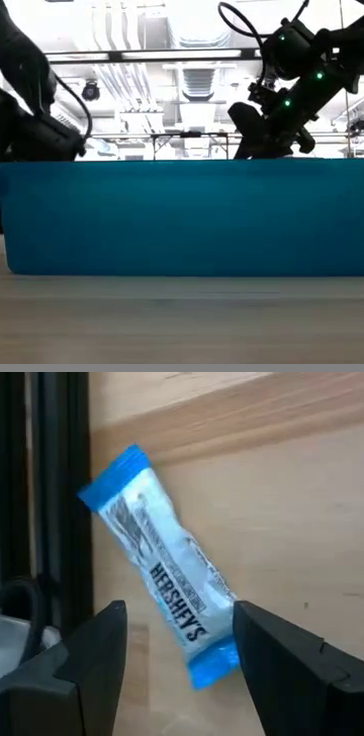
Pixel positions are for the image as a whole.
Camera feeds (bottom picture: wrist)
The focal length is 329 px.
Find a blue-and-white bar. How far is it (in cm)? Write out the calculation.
Position in the image: (161, 582)
Edge pixels: (108, 466), (232, 670)
Span in the image = sqrt((232 - 108)^2 + (670 - 466)^2) = 239 px
Actual span ≈ 10.1 cm
Distance from the camera = focal length * actual span / span in the image = 329 * 10.1 / 239 = 13.9 cm
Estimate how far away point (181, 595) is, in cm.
12.8
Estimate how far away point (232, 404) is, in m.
0.118
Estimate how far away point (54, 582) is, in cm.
15.9
